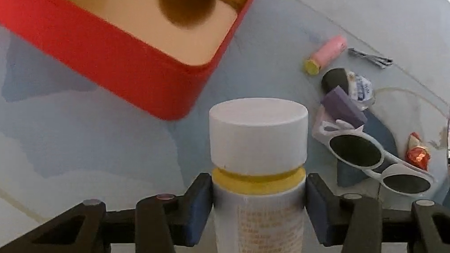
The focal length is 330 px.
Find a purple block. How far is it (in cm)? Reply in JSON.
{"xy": [343, 107], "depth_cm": 25.7}
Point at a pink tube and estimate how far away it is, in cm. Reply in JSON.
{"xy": [325, 54], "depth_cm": 29.8}
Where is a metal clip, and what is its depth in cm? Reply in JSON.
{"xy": [372, 59], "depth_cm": 34.0}
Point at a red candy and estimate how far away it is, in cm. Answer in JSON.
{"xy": [418, 154], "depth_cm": 28.3}
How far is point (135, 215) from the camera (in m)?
0.09
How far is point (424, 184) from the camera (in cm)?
25.3
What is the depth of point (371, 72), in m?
0.34
